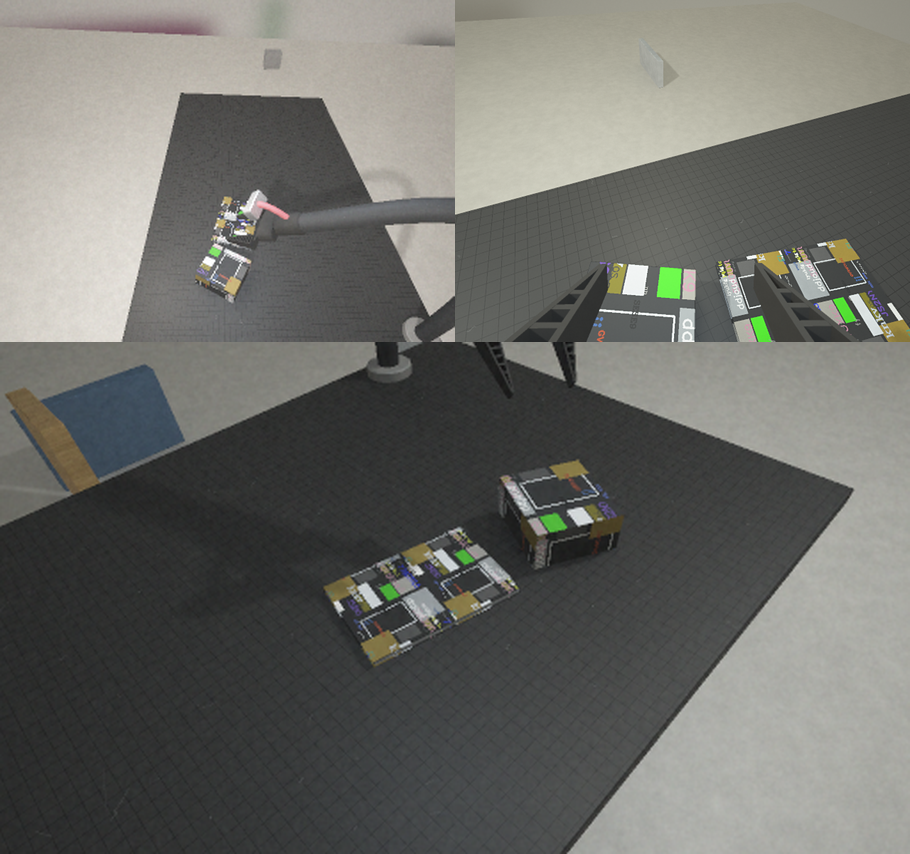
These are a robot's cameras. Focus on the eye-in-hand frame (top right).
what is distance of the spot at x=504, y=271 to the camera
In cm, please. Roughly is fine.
It's roughly 32cm from the lens.
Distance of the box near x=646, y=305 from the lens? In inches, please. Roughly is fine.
10in from the camera.
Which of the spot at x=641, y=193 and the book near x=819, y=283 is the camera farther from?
The spot at x=641, y=193 is the more distant one.
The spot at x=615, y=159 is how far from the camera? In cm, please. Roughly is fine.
The spot at x=615, y=159 sits about 162cm away.
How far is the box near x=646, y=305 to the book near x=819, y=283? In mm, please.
Roughly 230mm.
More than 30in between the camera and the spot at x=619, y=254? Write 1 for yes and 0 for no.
0
